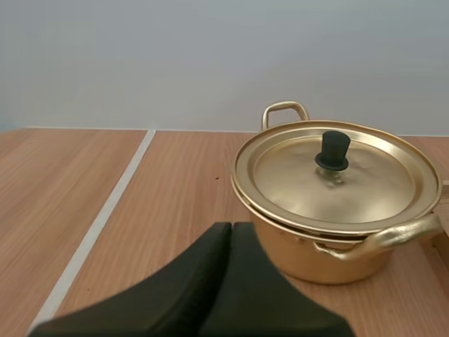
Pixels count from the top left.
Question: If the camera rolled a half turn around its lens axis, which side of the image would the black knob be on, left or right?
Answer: Left.

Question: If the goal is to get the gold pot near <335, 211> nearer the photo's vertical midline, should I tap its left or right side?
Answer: Right.

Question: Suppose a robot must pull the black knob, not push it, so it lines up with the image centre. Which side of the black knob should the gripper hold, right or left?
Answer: Left.

